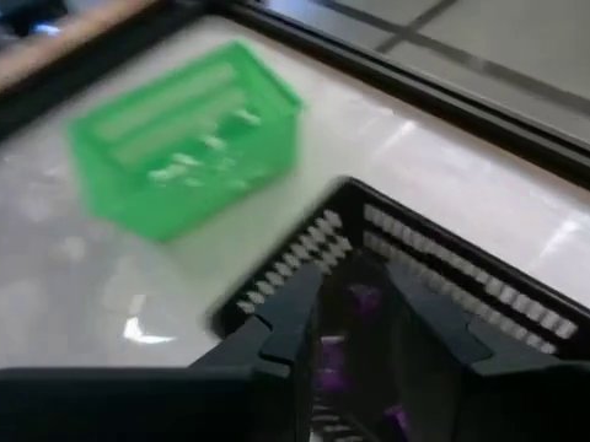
How far from the surface at <461, 76> is the surface at <105, 317> in cm?
166.0 cm.
Checking: how far is the surface at <105, 317> from my camera right now in cm?
27.4 cm.
The surface at <42, 269> vs the surface at <409, 227>, which is nearer the lens?
The surface at <409, 227>.
What's the range from the camera to the surface at <21, 281> in cm?
30.6 cm.
How far away does the surface at <534, 50> sit from the point where this was shot in cm?
156.9 cm.
Range to the surface at <461, 76> in cm?
157.1 cm.
